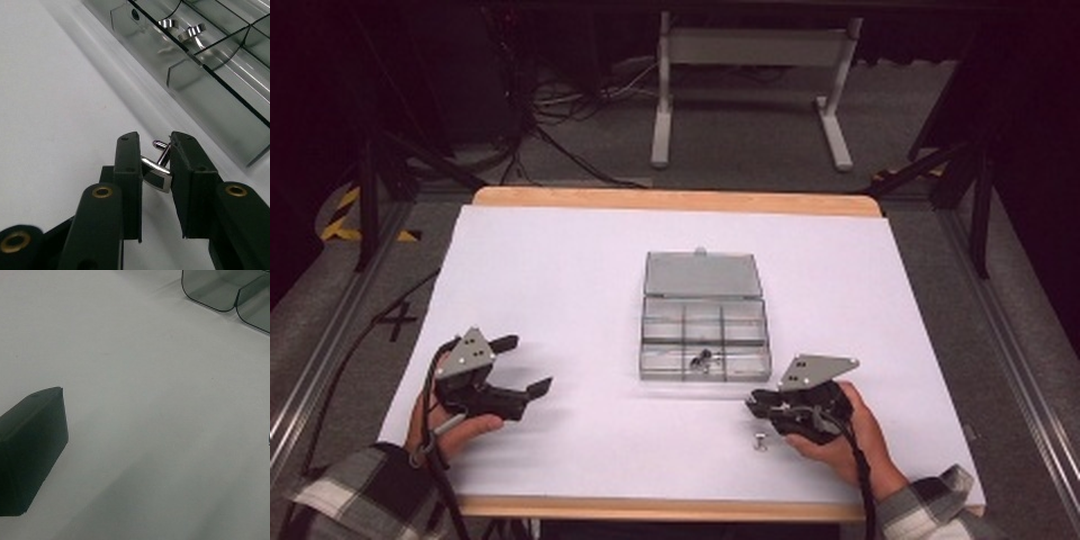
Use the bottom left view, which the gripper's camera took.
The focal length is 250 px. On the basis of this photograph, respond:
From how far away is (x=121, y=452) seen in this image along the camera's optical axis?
13.1 centimetres

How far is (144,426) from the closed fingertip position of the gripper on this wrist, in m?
0.035

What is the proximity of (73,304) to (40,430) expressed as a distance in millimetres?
191

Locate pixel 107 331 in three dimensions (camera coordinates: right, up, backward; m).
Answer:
(-0.023, 0.062, -0.206)

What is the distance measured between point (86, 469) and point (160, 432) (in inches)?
1.76

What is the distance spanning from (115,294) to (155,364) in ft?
0.377

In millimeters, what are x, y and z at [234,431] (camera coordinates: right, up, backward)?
(58, -15, -137)

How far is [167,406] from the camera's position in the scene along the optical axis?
0.495 ft

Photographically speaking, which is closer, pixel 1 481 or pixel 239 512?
pixel 1 481

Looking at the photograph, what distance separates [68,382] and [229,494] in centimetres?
12.0

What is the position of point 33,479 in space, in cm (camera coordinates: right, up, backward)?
(-3.0, -2.2, -7.5)

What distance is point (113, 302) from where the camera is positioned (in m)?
0.238

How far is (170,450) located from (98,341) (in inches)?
4.36

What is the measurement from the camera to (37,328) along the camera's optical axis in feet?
0.691

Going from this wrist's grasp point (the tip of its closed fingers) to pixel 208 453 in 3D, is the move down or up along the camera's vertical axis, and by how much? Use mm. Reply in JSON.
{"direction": "down", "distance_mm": 24}

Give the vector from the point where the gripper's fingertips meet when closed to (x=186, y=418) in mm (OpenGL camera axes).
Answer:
(13, -6, -33)

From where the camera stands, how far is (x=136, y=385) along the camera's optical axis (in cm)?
16.4

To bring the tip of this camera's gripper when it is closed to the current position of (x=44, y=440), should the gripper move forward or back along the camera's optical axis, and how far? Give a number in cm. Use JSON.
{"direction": "back", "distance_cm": 2.9}

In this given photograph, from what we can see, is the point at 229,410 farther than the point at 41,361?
No

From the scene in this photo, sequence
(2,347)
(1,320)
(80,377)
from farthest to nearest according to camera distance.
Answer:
(1,320) → (2,347) → (80,377)

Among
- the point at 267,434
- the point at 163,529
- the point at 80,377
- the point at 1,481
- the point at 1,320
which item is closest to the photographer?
the point at 1,481

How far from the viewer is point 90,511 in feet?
0.367

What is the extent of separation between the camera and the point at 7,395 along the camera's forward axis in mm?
161

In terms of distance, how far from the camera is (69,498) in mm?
116

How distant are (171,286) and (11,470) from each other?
252mm

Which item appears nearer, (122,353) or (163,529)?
(163,529)

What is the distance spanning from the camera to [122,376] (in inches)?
6.68
